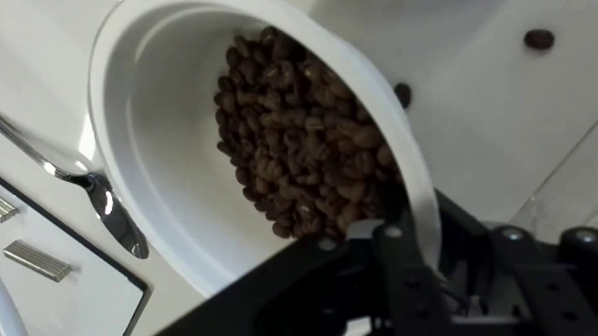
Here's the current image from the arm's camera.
Prompt: distance camera the point at x=209, y=198
Response: 251 millimetres.

Prompt: Looking at this photo, what's the depth of the point at x=524, y=62?
Response: 192 millimetres.

Prompt: Let me know the depth of the point at x=393, y=71.
Response: 218 millimetres.

